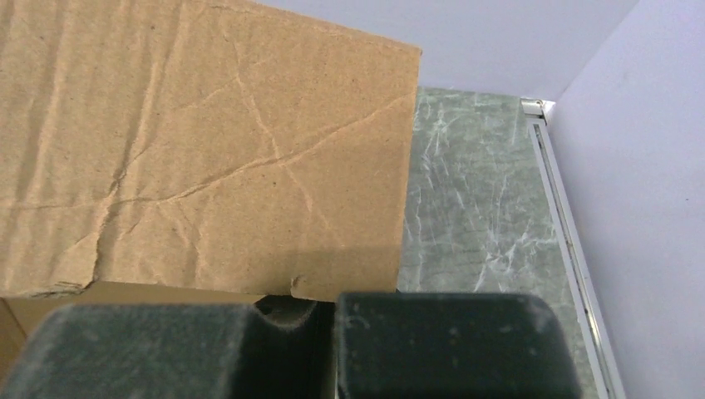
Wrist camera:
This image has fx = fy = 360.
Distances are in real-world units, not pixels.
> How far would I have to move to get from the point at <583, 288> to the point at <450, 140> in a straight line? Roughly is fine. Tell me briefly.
Roughly 23cm in a straight line.
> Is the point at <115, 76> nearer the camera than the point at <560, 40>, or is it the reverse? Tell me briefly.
I'd say the point at <115, 76>.
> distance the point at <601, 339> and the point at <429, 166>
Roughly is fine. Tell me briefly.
Approximately 26cm.
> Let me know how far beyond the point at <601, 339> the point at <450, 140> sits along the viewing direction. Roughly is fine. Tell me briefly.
Depth difference is 9cm.
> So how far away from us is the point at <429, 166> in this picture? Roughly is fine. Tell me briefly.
Around 44cm.
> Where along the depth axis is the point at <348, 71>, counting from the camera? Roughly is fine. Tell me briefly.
Close to 10cm.
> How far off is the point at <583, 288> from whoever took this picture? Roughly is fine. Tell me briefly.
Looks like 39cm.
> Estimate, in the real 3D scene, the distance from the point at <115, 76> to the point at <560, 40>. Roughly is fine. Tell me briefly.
~49cm
